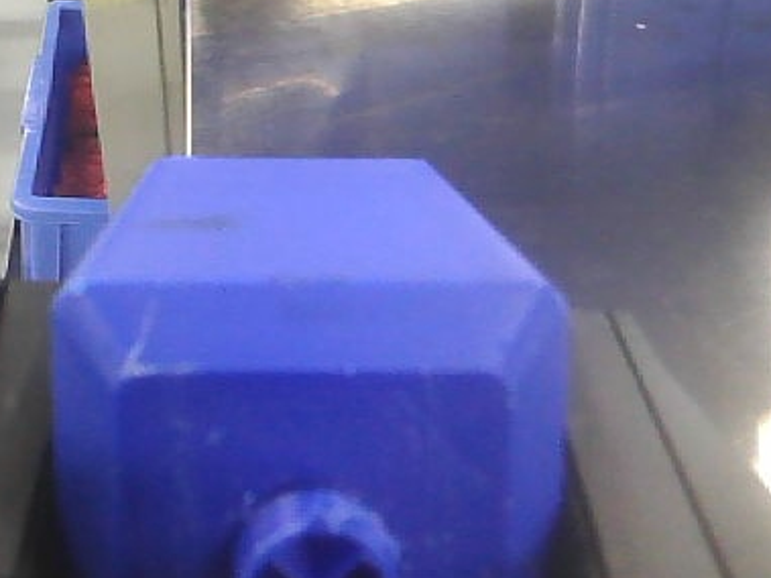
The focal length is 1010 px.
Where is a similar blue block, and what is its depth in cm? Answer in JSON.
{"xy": [310, 359], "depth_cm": 7.3}
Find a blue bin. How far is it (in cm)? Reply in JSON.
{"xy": [60, 226], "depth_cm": 86.8}
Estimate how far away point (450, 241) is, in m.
0.09
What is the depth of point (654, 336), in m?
0.39
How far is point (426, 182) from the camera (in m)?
0.12
